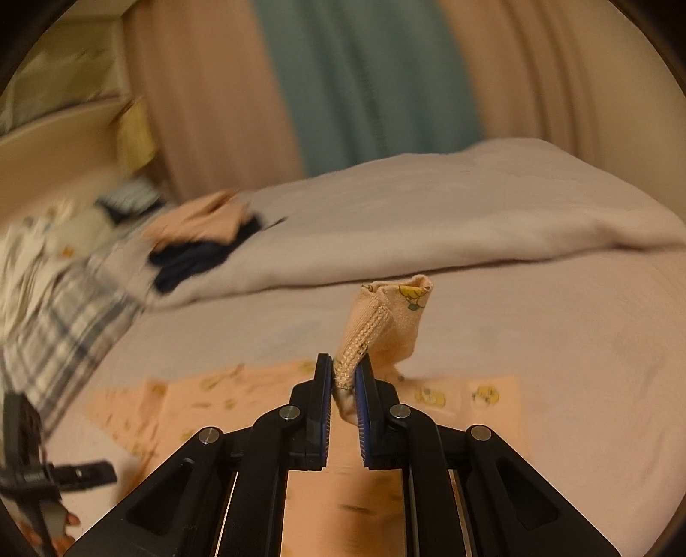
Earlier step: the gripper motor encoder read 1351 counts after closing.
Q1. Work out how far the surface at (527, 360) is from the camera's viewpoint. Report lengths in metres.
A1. Around 0.218m.

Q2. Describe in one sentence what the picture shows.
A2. A black two-fingered gripper holds up part of a patterned peach garment over a bed, with more clothes and bedding behind it.

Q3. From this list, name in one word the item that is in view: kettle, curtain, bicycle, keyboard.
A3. Curtain

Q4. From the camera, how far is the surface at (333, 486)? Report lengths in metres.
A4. Around 0.176m.

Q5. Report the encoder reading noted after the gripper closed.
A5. 1351 counts

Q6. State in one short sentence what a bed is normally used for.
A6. It is normally used for sleeping or resting.

